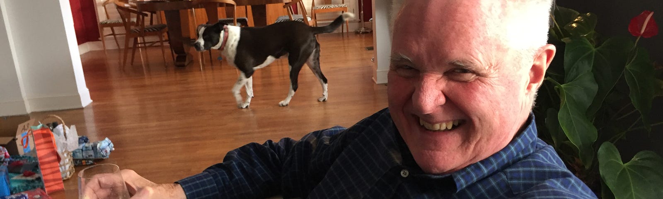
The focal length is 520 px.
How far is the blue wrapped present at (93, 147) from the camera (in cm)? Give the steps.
Endpoints: (72, 155), (113, 146)
Physical size ≈ 24.3 cm
Size in pixels = √((113 − 72)² + (155 − 146)²) = 42 px
Distance from the camera = focal length × physical size ÷ size in pixels = 520 × 24.3 ÷ 42 = 300.9 cm
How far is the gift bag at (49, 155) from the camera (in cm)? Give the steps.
Endpoints: (40, 127), (56, 191)
Physical size ≈ 32.0 cm
Size in pixels = √((56 − 40)² + (191 − 127)²) = 66 px
Distance from the camera = focal length × physical size ÷ size in pixels = 520 × 32.0 ÷ 66 = 252.1 cm
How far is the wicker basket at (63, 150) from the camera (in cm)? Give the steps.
Endpoints: (47, 116), (71, 176)
Physical size ≈ 34.2 cm
Size in pixels = √((71 − 47)² + (176 − 116)²) = 65 px
Distance from the camera = focal length × physical size ÷ size in pixels = 520 × 34.2 ÷ 65 = 273.6 cm
